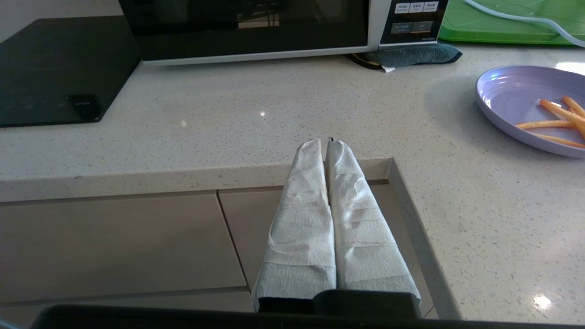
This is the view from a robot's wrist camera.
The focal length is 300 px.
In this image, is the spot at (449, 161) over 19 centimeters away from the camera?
Yes
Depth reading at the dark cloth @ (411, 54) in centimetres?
48.2
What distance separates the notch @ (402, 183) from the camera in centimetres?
31.5
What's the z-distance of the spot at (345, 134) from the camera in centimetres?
37.1
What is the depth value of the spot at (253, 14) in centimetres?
43.0
